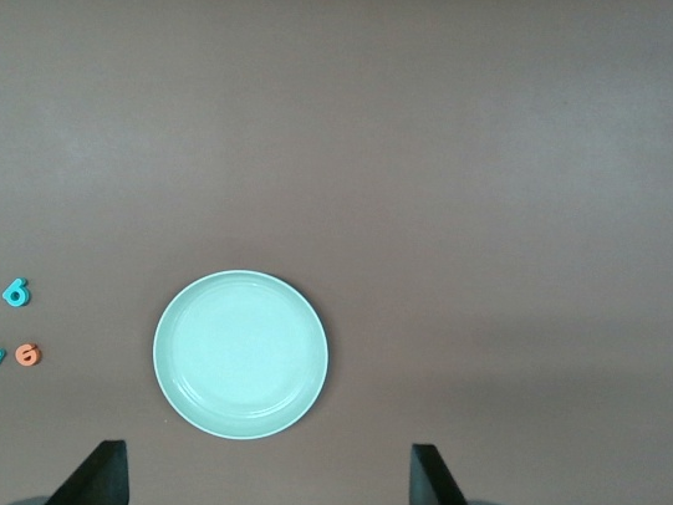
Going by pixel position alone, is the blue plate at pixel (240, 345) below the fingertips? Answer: No.
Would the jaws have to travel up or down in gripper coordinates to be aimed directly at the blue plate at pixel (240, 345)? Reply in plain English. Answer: Move down.
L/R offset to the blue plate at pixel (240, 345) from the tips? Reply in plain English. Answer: That's 61 mm to the left.
